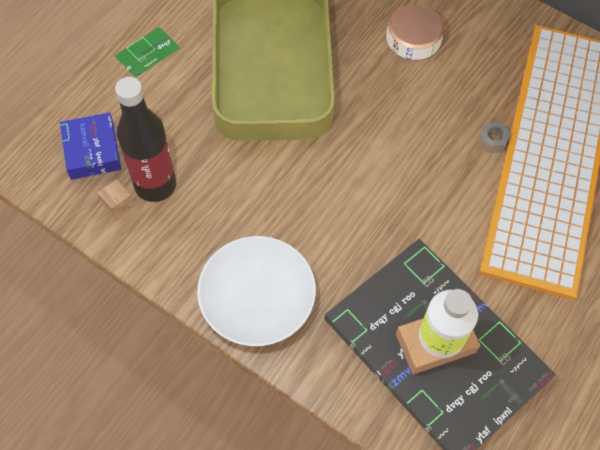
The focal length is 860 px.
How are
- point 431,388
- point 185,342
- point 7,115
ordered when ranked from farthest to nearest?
point 7,115, point 185,342, point 431,388

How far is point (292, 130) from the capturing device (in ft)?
4.028

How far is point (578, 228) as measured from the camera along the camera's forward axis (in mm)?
1173

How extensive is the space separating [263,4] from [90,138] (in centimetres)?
35.9

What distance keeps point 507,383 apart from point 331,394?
22.0 centimetres

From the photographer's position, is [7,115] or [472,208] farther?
[7,115]

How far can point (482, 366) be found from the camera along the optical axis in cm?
108.3

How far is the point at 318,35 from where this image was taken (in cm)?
133.1

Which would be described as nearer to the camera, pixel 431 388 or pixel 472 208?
pixel 431 388

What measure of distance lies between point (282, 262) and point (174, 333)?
91.8cm

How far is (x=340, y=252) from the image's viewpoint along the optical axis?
117.1cm

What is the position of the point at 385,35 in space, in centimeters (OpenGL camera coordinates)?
(13.3, 29.5, -133.7)

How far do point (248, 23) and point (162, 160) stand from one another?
0.331 metres

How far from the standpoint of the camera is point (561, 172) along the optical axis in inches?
47.80

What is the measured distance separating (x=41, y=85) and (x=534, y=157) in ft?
4.985

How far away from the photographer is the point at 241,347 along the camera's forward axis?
43.67 inches

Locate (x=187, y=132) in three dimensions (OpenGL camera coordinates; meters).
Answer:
(-0.163, 0.134, -1.253)

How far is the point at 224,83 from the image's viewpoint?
1288mm

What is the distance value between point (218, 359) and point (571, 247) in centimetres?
102.5

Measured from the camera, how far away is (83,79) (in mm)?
1292

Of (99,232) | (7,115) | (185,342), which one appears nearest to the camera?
(99,232)

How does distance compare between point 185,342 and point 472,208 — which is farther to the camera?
point 185,342

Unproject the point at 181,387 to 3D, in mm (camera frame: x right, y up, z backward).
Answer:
(-268, -368, -1947)
